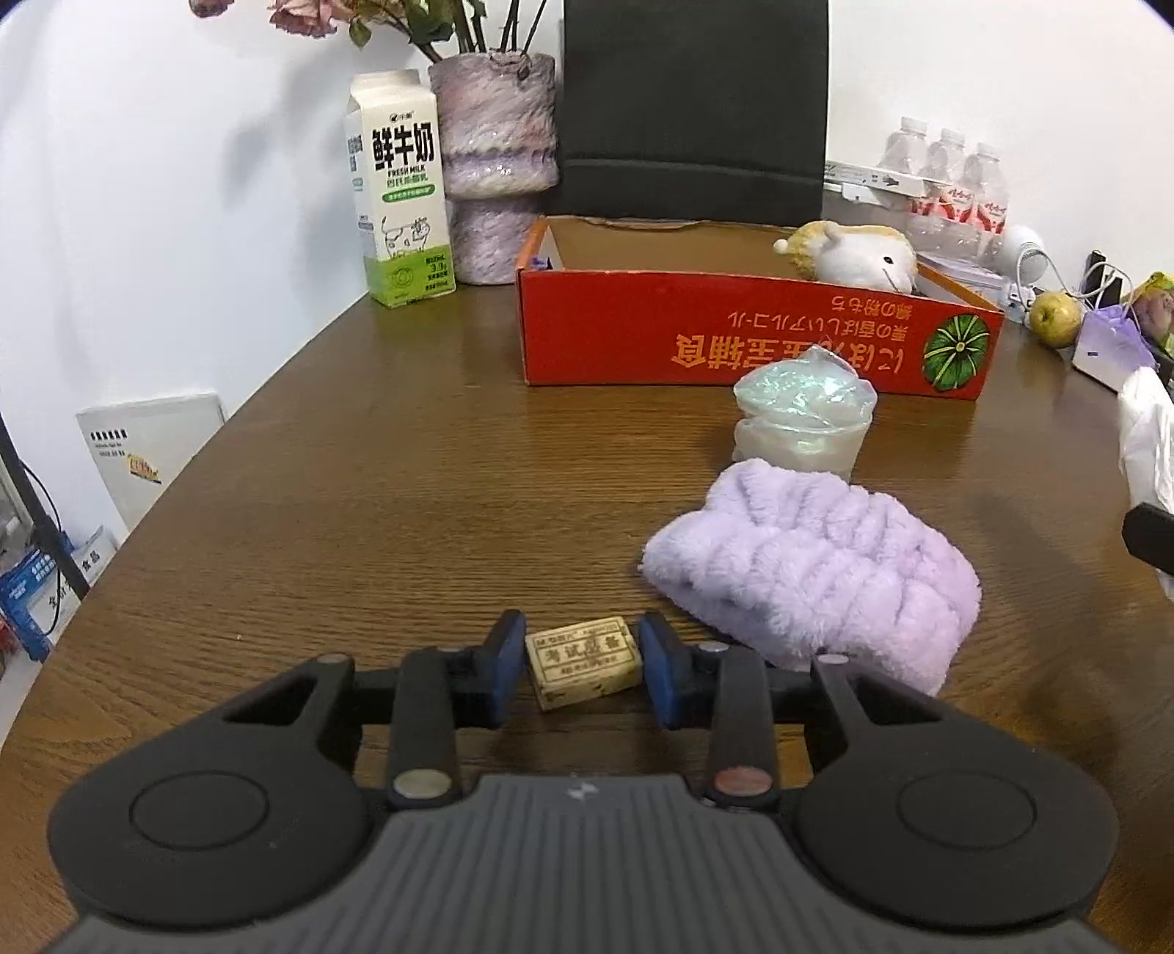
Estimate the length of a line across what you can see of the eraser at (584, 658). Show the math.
Actual span ≈ 2.2 cm
Edges: (576, 623), (594, 699)
Span in the image = √((594 - 576)² + (699 - 623)²) = 78 px
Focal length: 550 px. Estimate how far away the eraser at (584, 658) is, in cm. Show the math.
Depth = focal length × actual span / span in the image = 550 × 2.2 / 78 = 15.5 cm
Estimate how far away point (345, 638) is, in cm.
17.4
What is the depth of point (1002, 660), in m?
0.15
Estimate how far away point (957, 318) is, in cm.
28.6
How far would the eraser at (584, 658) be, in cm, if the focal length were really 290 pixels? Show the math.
Depth = focal length × actual span / span in the image = 290 × 2.2 / 78 = 8.2 cm
